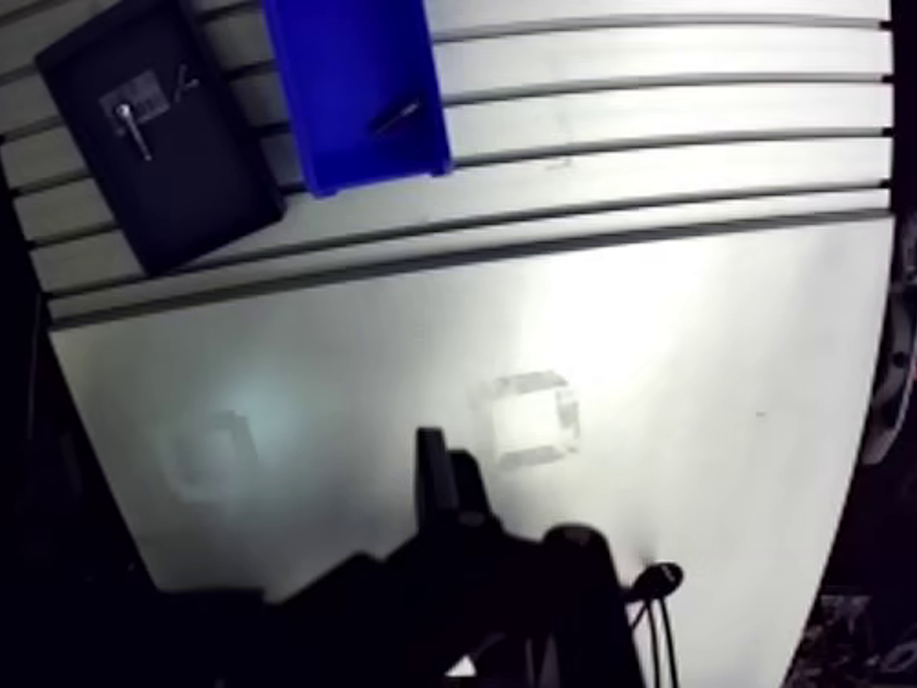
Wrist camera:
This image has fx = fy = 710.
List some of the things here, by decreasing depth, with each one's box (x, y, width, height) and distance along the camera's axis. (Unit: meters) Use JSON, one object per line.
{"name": "black tray", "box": [37, 0, 247, 274], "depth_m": 0.510}
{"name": "blue plastic bin", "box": [265, 0, 187, 196], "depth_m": 0.498}

